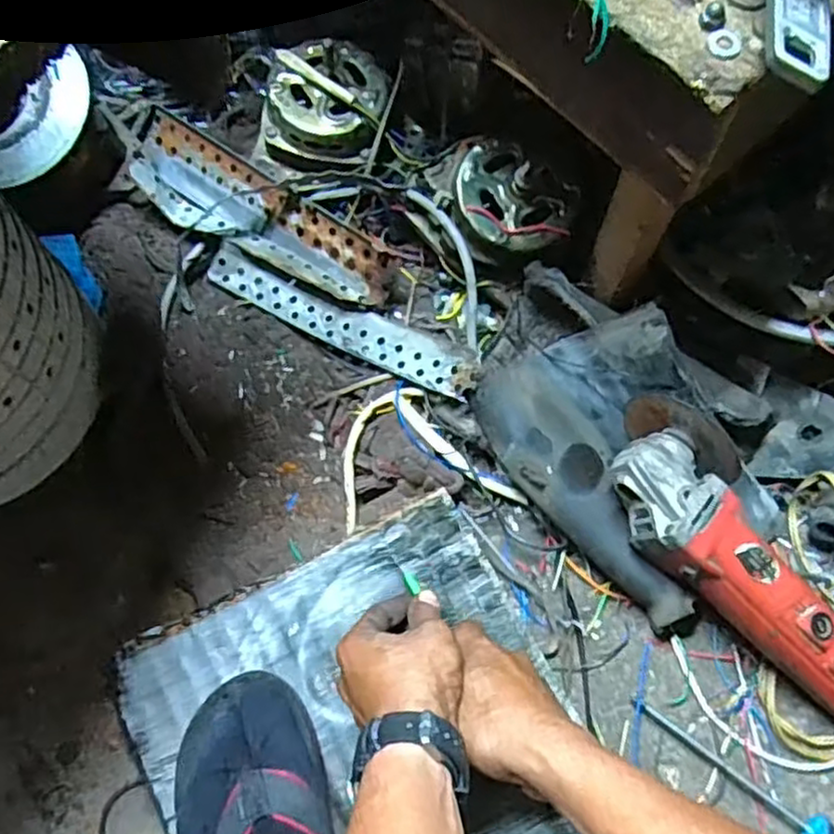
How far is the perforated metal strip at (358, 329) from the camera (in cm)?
65.2
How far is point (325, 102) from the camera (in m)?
0.644
